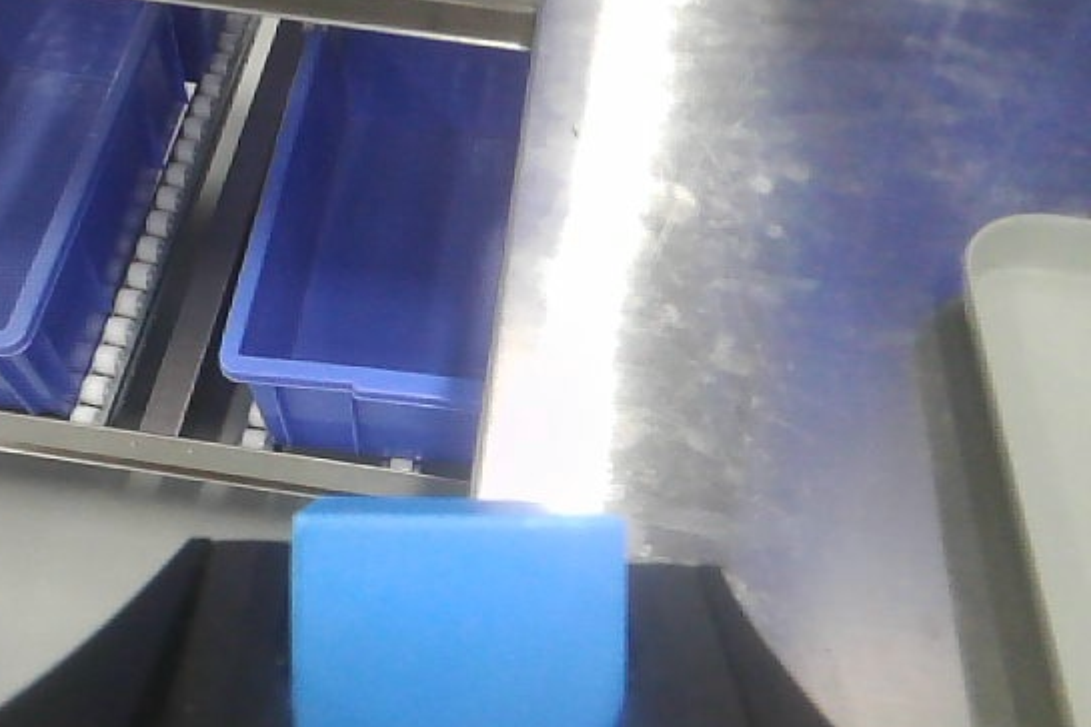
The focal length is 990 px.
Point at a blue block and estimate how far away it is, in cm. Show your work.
Location: (457, 647)
Edges: (293, 678), (623, 678)
Apparent size = 623 - 293 = 330 px
Actual size ≈ 3.2 cm
Distance from the camera = focal length · actual size / apparent size = 990 · 3.2 / 330 = 9.6 cm
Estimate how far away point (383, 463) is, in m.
0.903
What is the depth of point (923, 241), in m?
0.342
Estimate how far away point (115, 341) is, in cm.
94.6
